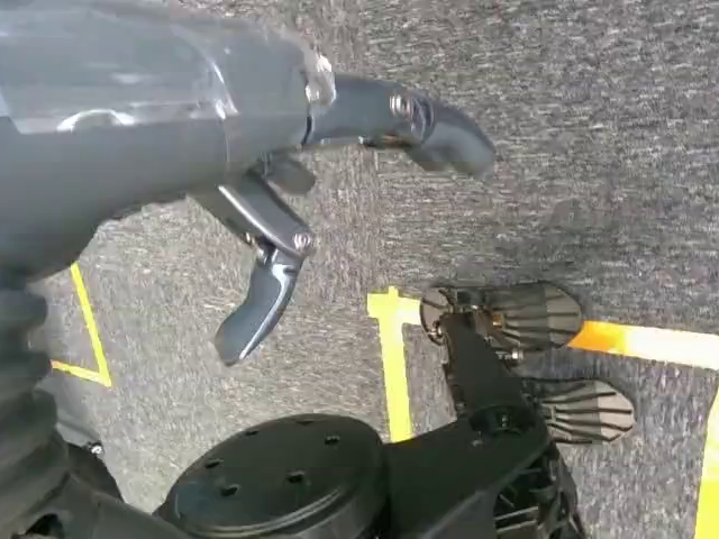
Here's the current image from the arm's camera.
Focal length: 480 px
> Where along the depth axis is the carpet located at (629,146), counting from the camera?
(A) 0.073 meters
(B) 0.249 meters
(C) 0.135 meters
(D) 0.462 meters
D
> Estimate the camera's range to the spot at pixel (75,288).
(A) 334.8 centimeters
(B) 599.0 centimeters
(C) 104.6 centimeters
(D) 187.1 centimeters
C
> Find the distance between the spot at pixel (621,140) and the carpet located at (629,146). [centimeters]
0.9 centimeters.
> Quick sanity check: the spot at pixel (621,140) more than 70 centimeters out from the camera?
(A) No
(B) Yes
A
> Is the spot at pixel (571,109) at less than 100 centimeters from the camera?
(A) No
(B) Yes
B
